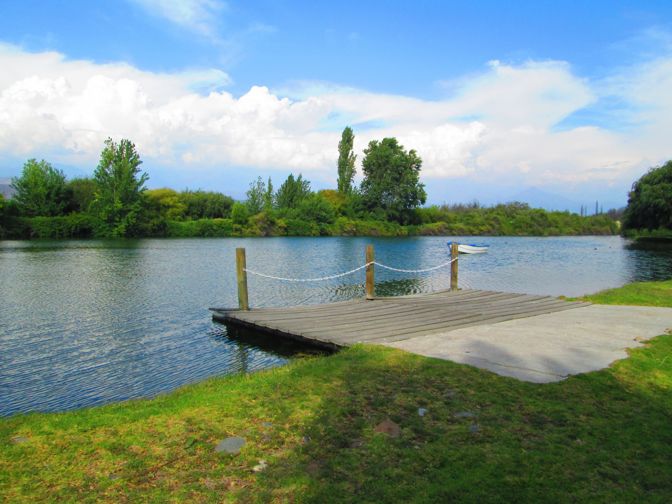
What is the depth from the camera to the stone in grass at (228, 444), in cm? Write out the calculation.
Edges: (215, 449), (244, 440)
True size parallel to the image plane ≈ 27.8 cm
Size in pixels = √((244 − 215)² + (449 − 440)²) = 30 px
Focal length ≈ 420 px
Distance from the camera = focal length × true size / size in pixels = 420 × 27.8 / 30 = 389.2 cm
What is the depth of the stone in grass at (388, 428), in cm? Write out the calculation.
Edges: (374, 428), (399, 433)
True size parallel to the image plane ≈ 24.2 cm
Size in pixels = √((399 − 374)² + (433 − 428)²) = 25 px
Distance from the camera = focal length × true size / size in pixels = 420 × 24.2 / 25 = 406.6 cm
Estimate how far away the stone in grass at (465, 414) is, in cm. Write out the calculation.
Edges: (453, 415), (475, 414)
True size parallel to the image plane ≈ 21.8 cm
Size in pixels = √((475 − 453)² + (415 − 414)²) = 22 px
Distance from the camera = focal length × true size / size in pixels = 420 × 21.8 / 22 = 416.2 cm
